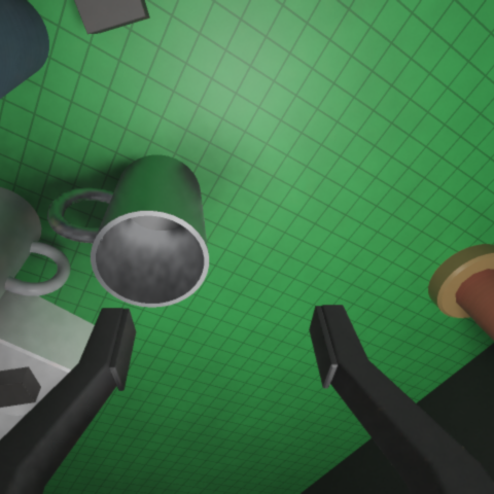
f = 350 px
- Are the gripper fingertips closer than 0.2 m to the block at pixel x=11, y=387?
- no
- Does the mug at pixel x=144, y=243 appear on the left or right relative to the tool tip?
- left
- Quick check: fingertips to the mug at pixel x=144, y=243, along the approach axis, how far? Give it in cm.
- approx. 14.4 cm
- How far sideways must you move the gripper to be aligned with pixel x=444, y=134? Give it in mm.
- right 193 mm
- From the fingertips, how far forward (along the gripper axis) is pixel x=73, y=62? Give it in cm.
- approx. 19.2 cm
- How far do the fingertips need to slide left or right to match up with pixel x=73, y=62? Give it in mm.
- left 103 mm
